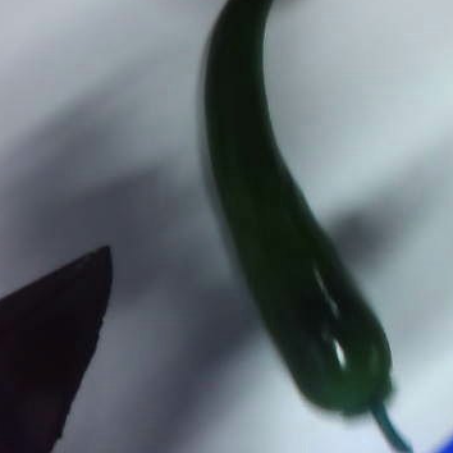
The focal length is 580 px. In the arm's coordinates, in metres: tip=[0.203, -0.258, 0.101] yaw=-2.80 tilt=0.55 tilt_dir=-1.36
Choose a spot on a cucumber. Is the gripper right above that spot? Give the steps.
Cucumber: at (277, 210)
Going straight down, the gripper lands at: (300, 263)
Gap right in the picture ≈ -0.007 m
Gap up in the picture ≈ 0.016 m
Picture right, in the arm's axes = (cos(yaw), sin(yaw)) = (cos(-2.80), sin(-2.80)) = (-0.942, -0.335)
Picture up, in the arm's axes = (-sin(yaw), cos(yaw)) = (0.335, -0.942)
Move = gap right × picture right + gap up × picture up = -0.007 × (-0.942, -0.335) + 0.016 × (0.335, -0.942) = (0.012, -0.013) m
Target = tip + move = (0.203, -0.258) + (0.012, -0.013) = (0.215, -0.271) m
Distance to move = √(0.012² + (-0.013)²) = 0.018 m
Lined up (within 0.02 m)? 0.018 < 0.02, so yes
